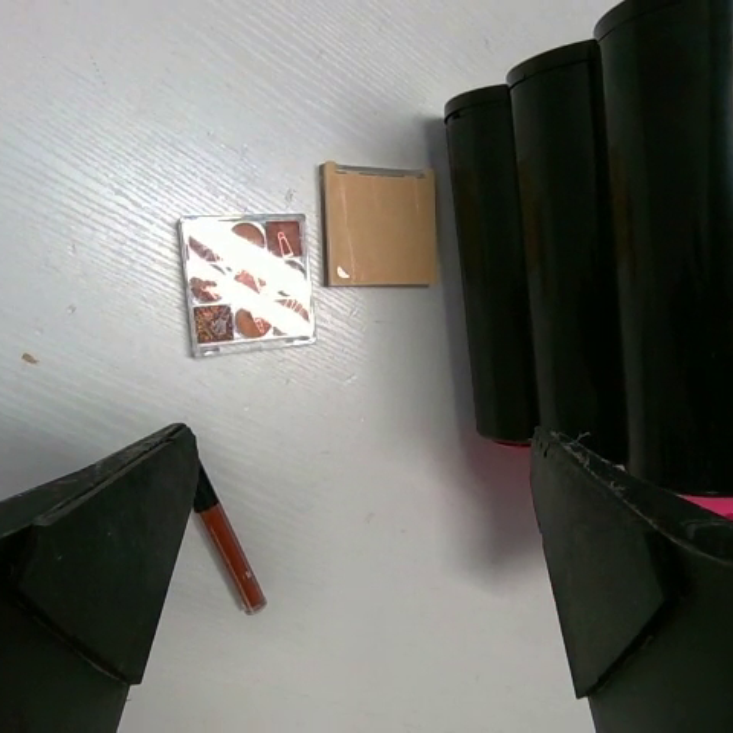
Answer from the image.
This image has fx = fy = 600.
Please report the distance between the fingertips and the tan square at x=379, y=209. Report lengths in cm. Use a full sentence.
The straight-line distance between the gripper tips and the tan square at x=379, y=209 is 22.0 centimeters.
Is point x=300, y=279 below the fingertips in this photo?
No.
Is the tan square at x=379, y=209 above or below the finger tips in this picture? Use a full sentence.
In the picture, the tan square at x=379, y=209 is above the finger tips.
